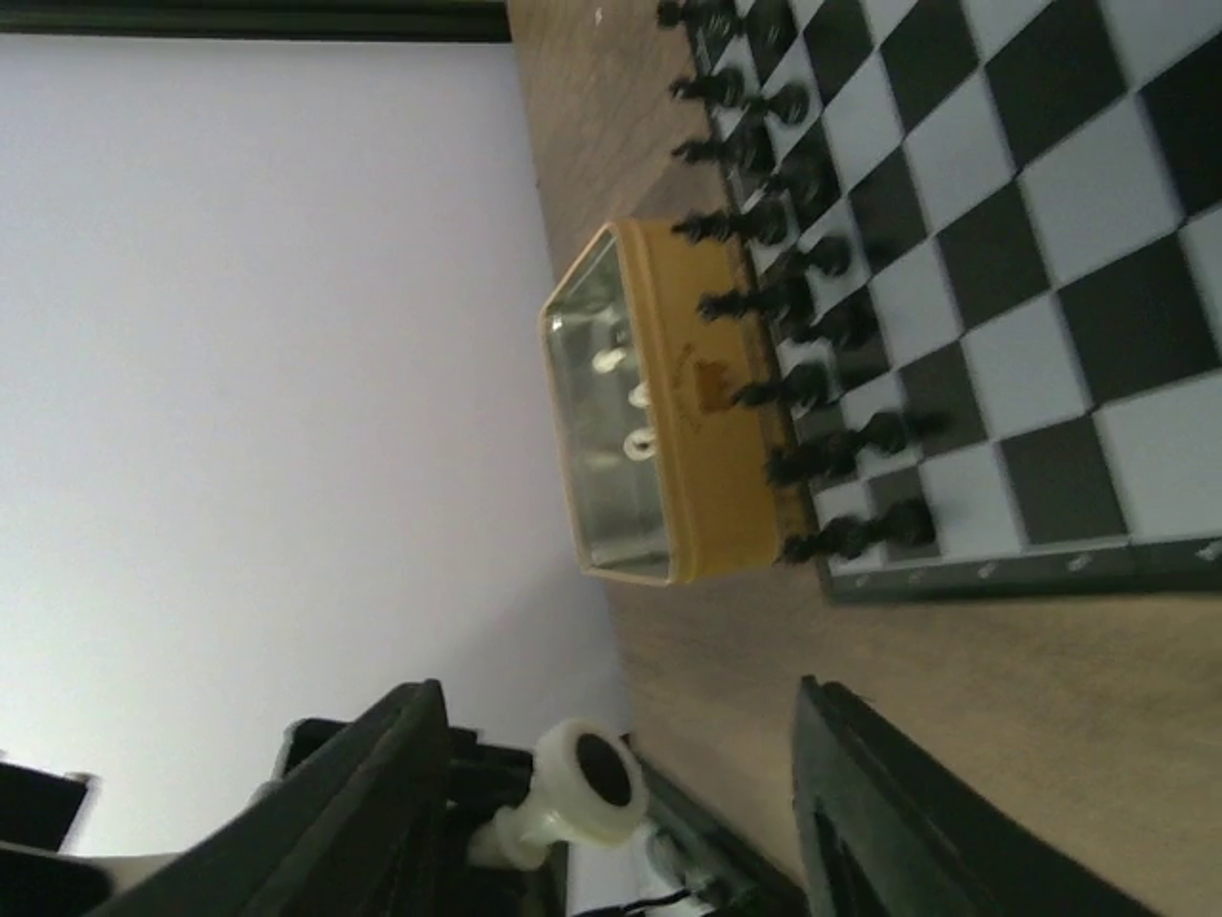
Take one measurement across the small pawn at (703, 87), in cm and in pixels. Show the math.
True size ≈ 3.2 cm
Edges: (669, 87), (745, 87)
Apparent size = 745 − 669 = 76 px
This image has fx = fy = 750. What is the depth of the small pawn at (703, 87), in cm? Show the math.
Distance = focal length × true size ÷ apparent size = 750 × 3.2 ÷ 76 = 31.6 cm
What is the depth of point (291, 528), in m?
0.659
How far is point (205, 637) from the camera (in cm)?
63.0
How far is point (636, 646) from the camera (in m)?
0.616
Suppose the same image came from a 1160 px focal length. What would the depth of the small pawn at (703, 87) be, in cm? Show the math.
Distance = focal length × true size ÷ apparent size = 1160 × 3.2 ÷ 76 = 48.8 cm
